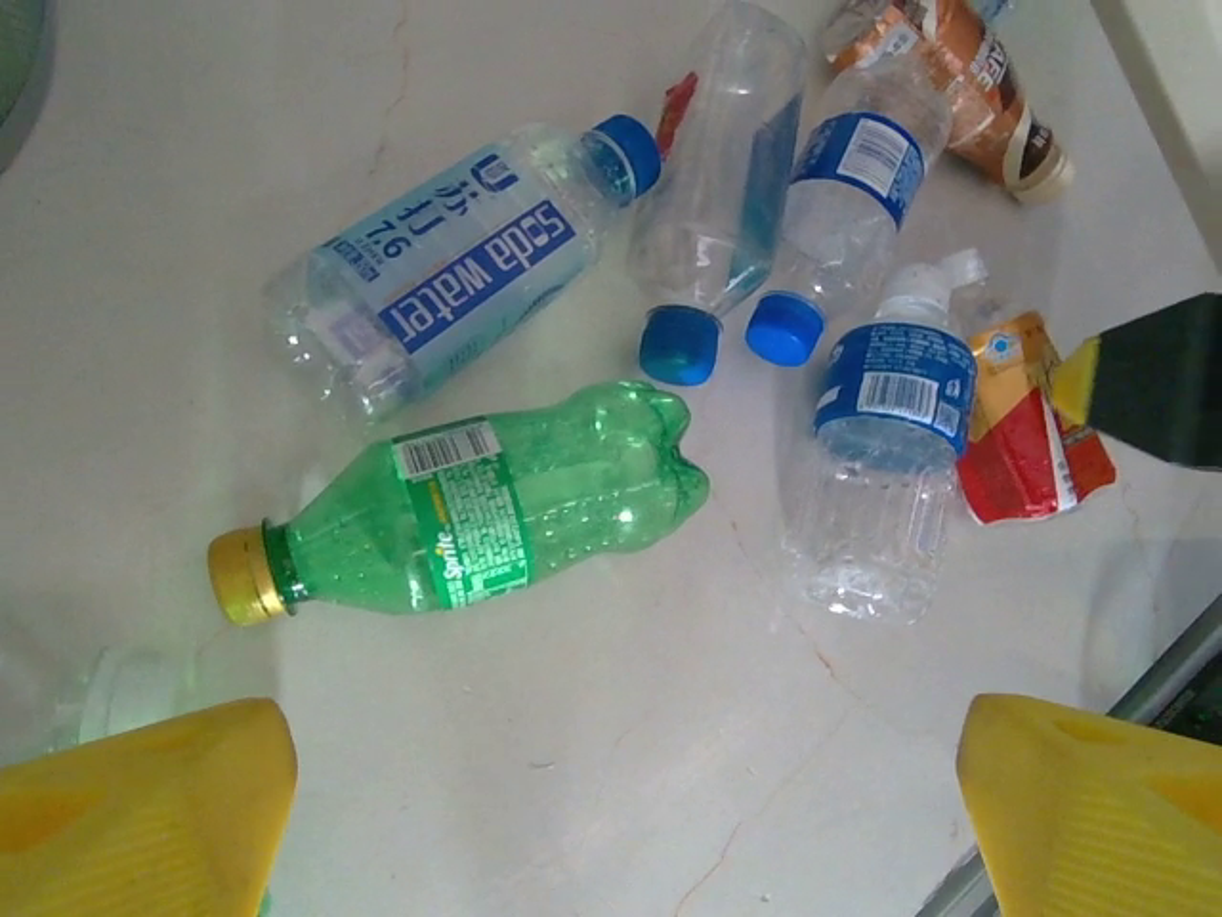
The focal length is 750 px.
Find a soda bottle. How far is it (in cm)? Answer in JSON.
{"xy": [449, 268], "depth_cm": 24.1}
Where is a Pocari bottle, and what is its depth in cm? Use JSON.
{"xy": [888, 449], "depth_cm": 30.8}
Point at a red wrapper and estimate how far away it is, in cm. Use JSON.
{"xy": [1022, 430], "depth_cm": 34.0}
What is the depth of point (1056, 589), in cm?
40.3
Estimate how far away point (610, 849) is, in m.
0.285
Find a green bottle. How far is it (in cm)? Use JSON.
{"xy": [478, 507], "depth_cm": 22.8}
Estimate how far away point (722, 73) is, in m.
0.308
